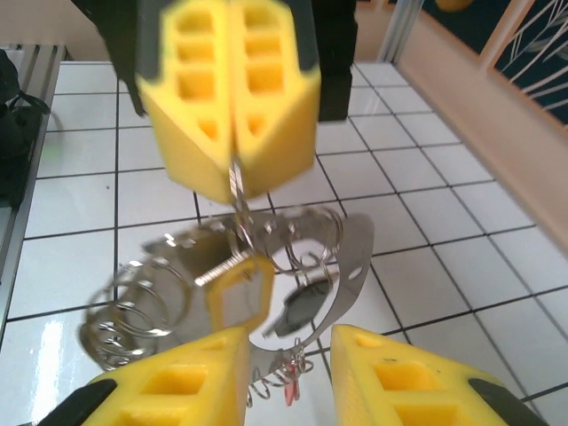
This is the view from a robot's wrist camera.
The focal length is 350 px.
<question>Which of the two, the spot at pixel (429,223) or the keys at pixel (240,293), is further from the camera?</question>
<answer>The spot at pixel (429,223).</answer>
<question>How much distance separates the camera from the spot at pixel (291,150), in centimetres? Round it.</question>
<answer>10 centimetres.</answer>
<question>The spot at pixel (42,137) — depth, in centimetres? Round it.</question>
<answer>51 centimetres.</answer>
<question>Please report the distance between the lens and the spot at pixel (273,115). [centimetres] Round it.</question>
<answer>9 centimetres.</answer>
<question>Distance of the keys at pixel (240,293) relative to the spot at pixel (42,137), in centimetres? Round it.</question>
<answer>55 centimetres.</answer>
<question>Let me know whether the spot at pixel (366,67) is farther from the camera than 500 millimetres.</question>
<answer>Yes.</answer>
